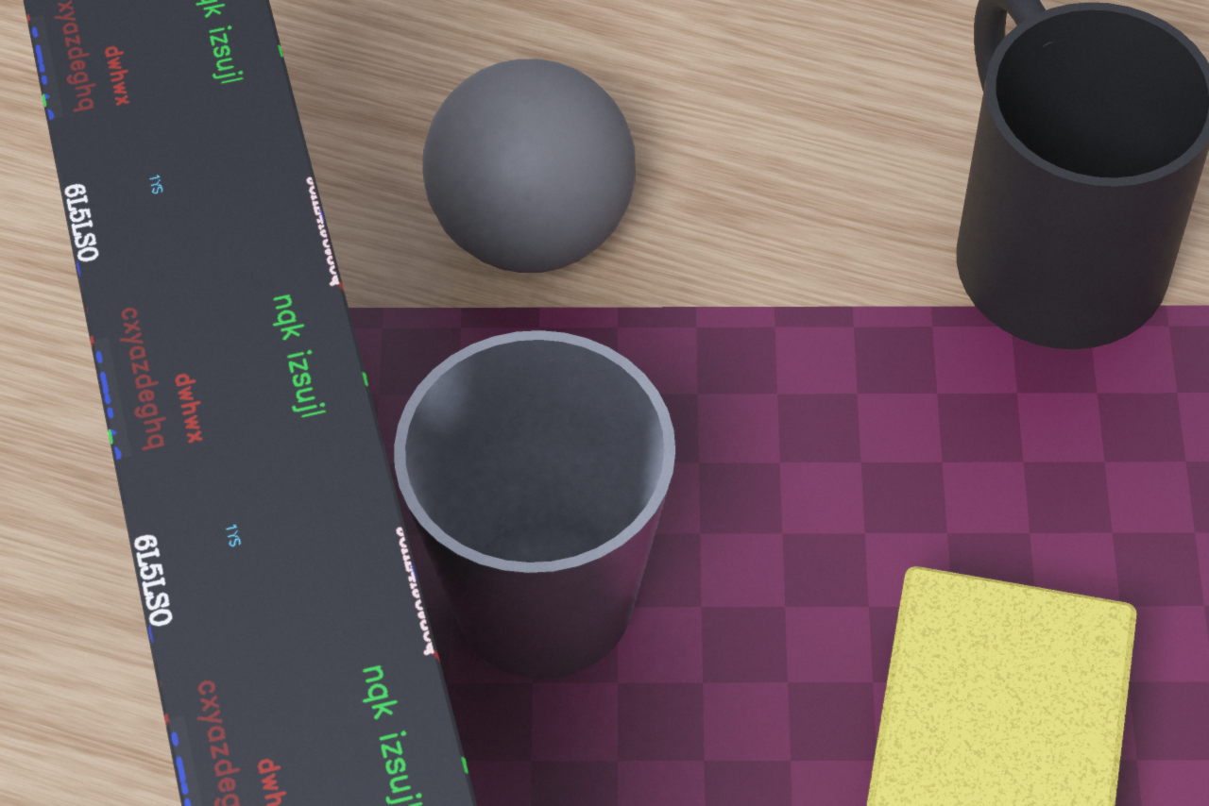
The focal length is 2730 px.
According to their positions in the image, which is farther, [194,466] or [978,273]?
[978,273]

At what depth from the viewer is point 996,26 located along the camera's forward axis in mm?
860

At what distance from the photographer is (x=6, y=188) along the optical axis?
89.2 cm

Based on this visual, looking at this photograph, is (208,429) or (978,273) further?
(978,273)

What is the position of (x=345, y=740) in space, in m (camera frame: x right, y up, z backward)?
(-0.053, -0.069, -0.557)

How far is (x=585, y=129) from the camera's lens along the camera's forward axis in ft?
2.710

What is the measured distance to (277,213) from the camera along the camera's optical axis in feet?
2.054

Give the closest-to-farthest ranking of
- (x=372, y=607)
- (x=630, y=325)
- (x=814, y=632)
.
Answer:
1. (x=372, y=607)
2. (x=814, y=632)
3. (x=630, y=325)

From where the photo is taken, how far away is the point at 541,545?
0.813m

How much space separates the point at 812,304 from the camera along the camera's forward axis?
865 millimetres

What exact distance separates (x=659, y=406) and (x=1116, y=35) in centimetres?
19.6

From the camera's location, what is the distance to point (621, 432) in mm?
768

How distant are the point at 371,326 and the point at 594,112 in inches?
3.92

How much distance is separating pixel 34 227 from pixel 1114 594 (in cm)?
36.2

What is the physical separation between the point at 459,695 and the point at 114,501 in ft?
0.412

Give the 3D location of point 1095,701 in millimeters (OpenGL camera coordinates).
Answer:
(135, -82, -749)

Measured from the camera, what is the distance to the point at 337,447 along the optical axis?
593 mm
